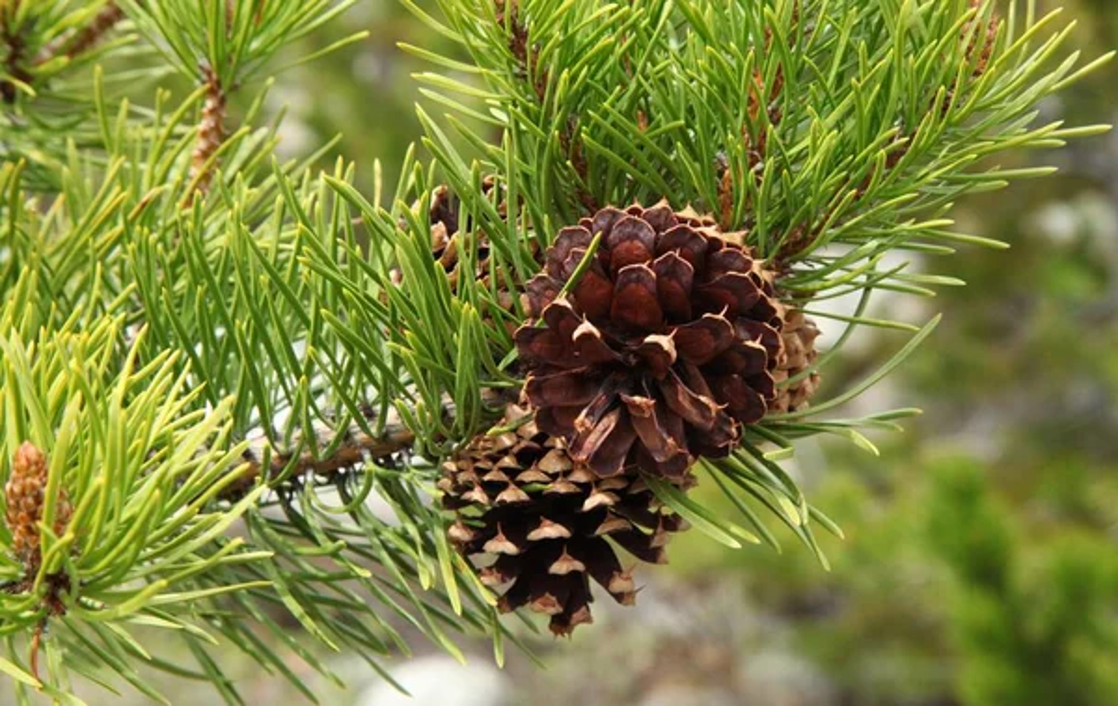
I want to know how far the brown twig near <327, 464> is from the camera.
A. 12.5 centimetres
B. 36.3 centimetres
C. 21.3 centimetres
B. 36.3 centimetres

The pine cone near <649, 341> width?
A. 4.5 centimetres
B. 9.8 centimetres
A. 4.5 centimetres

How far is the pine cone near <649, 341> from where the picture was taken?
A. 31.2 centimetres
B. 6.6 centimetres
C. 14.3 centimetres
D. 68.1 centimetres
A. 31.2 centimetres

